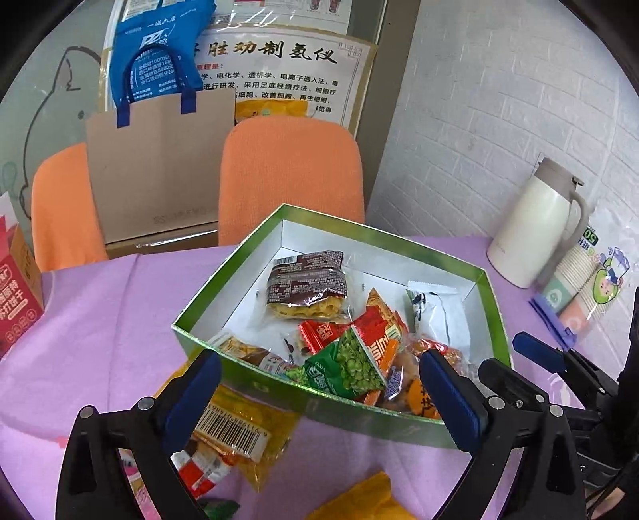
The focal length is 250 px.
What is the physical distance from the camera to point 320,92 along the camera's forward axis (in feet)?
2.228

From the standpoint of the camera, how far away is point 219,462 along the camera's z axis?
12.8cm

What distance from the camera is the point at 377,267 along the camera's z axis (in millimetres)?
318

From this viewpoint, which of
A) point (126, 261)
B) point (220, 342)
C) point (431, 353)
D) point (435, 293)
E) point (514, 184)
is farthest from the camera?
point (514, 184)

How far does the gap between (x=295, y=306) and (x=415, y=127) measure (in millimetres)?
816

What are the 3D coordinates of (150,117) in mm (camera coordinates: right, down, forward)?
(-411, -394, 386)

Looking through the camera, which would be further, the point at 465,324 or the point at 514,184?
the point at 514,184

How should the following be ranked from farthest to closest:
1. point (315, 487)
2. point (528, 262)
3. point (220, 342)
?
point (528, 262) > point (220, 342) > point (315, 487)

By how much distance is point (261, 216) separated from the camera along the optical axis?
546 millimetres

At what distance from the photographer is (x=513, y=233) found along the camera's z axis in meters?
0.359

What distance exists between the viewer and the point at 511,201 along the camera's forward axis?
440 millimetres

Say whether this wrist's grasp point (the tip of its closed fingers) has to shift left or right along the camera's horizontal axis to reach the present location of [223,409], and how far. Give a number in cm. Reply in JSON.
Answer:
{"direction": "left", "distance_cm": 6.6}

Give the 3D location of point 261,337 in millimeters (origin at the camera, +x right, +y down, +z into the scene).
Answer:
(-58, 54, 231)

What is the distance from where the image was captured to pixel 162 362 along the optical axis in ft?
0.626

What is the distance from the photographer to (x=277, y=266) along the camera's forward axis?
0.880 feet

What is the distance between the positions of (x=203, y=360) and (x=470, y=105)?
0.795 metres

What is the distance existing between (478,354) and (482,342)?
0.047 feet

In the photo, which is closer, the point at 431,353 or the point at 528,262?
the point at 431,353

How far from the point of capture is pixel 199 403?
3.13 inches

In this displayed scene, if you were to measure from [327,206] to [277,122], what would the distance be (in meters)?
0.245

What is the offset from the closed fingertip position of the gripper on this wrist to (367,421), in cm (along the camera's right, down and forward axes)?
(3.2, 6.2, 1.8)

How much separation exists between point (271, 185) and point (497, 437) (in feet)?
1.878

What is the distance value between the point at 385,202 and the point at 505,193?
0.546 meters

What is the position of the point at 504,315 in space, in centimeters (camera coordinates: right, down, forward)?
(29.8, 5.5, 31.6)

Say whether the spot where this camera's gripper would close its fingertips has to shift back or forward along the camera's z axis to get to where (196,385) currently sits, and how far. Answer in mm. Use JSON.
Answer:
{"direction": "back", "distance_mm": 51}

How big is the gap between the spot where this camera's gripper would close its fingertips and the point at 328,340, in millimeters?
69

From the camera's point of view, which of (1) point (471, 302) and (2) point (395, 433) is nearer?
(2) point (395, 433)
